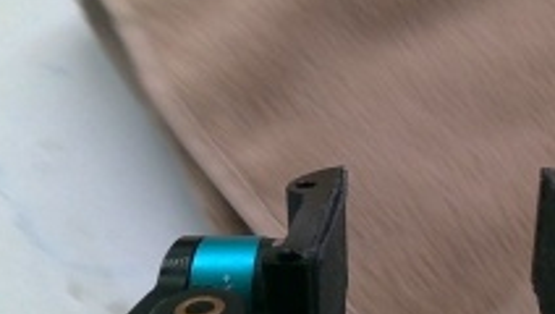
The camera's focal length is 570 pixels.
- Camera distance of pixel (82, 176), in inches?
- 7.6 inches
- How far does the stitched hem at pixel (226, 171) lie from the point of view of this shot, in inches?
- 6.9 inches
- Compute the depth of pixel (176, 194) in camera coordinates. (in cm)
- 18.4 centimetres
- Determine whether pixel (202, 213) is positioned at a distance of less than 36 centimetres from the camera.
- yes
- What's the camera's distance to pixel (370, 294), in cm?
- 15.5 centimetres
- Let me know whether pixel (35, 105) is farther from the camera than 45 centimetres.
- no
